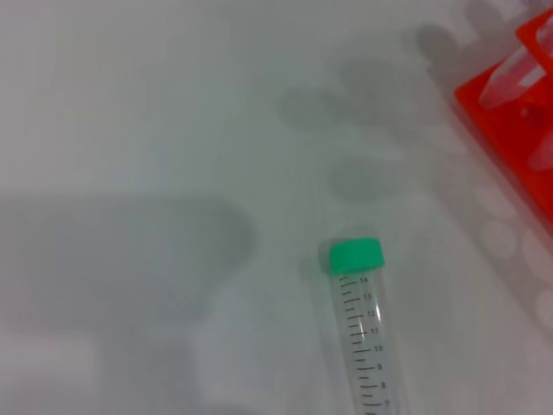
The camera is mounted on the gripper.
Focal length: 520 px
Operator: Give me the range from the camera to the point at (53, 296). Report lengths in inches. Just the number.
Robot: 7.4
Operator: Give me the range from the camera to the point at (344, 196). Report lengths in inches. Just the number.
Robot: 8.9
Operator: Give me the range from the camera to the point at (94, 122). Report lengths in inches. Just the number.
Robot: 8.3
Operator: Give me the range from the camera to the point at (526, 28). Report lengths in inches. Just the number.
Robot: 8.0
